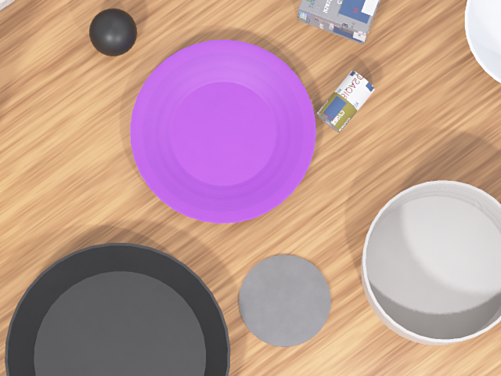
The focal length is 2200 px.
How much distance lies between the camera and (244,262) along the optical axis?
7.835 feet

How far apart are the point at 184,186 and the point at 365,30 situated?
260 mm

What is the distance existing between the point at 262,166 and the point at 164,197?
11.3 cm

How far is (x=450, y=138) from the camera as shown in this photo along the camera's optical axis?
7.891ft

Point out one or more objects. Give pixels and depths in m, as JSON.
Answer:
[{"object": "battery", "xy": [345, 101], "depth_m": 2.377}, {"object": "ball", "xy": [113, 32], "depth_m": 2.368}]

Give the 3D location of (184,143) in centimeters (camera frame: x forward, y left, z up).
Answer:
(240.1, 7.2, 4.8)

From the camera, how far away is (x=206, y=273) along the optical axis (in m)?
2.39

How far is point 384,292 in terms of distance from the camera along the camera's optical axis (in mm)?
2379

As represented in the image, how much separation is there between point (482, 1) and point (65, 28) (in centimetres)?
45.9

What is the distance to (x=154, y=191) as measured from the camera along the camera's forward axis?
2.38 m

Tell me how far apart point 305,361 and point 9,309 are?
326mm

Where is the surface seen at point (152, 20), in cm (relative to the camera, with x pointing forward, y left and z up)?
(242.3, 10.8, 18.4)

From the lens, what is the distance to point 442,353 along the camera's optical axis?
2375mm

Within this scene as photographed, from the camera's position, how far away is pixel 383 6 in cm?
242.4

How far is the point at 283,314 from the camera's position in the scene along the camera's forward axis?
2.38 m
